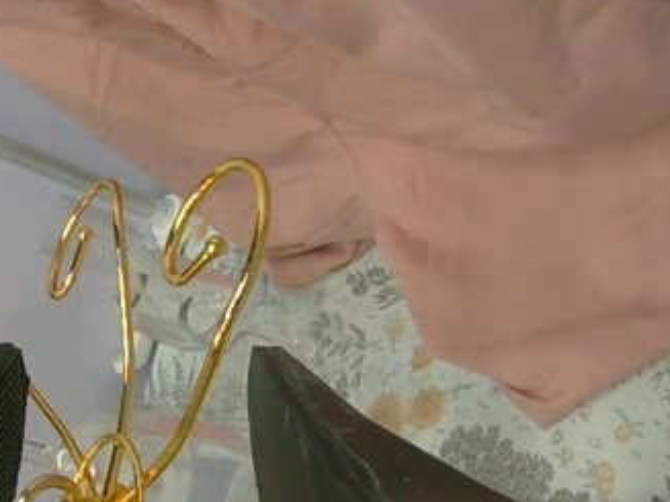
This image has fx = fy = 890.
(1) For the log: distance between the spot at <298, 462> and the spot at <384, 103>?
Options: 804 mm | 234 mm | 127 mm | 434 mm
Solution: 434 mm
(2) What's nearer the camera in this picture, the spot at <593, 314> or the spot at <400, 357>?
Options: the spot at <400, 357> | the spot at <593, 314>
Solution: the spot at <593, 314>
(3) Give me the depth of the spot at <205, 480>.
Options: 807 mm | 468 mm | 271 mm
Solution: 807 mm
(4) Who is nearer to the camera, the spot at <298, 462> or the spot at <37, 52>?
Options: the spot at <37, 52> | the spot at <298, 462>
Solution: the spot at <298, 462>
